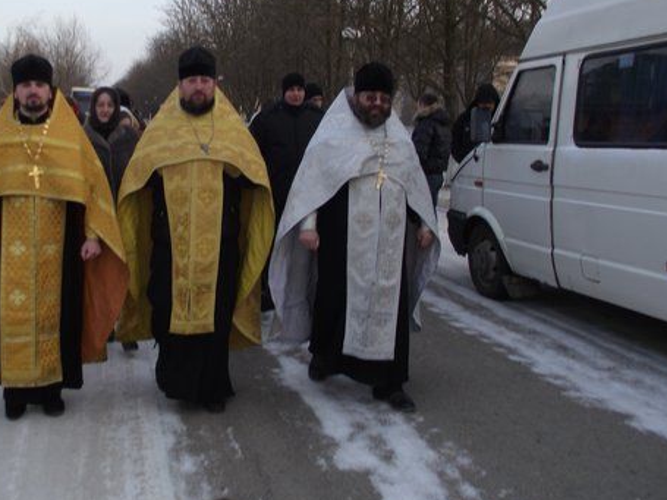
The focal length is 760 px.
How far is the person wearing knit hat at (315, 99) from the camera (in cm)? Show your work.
Edges: (316, 82), (314, 110)
True size ≈ 29.4 cm
Apparent size = √((316 - 314)² + (110 - 82)²) = 28 px
Distance from the camera = focal length × true size / apparent size = 760 × 29.4 / 28 = 798.0 cm
